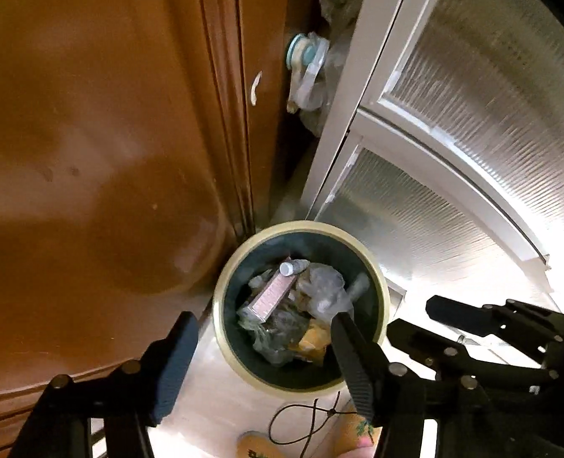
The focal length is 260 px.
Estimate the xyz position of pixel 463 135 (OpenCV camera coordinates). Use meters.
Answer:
(0.137, -0.073, 0.151)

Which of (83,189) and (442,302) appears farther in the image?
(442,302)

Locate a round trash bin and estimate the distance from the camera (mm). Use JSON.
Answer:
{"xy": [228, 279], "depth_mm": 310}

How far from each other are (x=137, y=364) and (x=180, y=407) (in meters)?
0.519

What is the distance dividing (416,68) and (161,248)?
8.41 inches

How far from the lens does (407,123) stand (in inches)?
6.59

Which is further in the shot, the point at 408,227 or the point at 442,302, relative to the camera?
the point at 408,227

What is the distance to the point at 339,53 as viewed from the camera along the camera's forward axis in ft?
0.537

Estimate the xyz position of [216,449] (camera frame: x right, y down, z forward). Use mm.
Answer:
(-134, 481, 405)

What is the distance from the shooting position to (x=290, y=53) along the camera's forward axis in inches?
6.76

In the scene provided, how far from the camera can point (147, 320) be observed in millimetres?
194

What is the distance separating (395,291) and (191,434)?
1.770 ft

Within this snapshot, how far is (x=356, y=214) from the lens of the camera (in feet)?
1.127

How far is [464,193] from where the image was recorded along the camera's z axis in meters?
0.187

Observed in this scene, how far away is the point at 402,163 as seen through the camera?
209mm

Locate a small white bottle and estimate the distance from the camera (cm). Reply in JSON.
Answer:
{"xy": [291, 268], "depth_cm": 42.5}

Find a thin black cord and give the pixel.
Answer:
[304,426]

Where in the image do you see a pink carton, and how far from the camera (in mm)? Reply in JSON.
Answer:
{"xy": [271, 294], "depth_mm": 409}

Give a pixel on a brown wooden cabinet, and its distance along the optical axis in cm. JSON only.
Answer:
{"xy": [72, 155], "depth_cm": 6.4}

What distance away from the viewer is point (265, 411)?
449 millimetres

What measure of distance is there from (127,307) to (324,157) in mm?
226

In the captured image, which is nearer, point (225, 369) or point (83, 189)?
point (83, 189)
